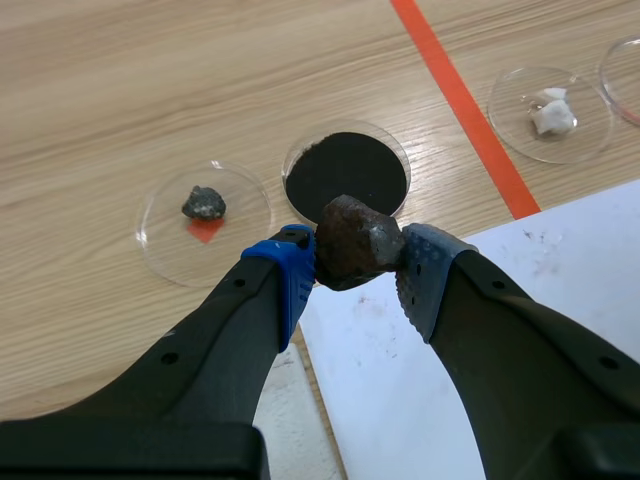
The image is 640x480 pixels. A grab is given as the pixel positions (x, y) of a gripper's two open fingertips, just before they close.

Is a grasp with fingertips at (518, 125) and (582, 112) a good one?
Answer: Yes

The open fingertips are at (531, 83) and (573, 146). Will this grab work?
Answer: Yes

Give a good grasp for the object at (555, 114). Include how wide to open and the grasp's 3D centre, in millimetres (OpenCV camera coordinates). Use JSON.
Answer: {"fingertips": [[520, 120], [574, 110]], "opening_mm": 43, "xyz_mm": [168, -99, 293]}

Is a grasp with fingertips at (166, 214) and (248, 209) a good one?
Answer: Yes

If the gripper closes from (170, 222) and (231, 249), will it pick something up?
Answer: No

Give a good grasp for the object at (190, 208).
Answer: [[203, 237], [212, 185]]

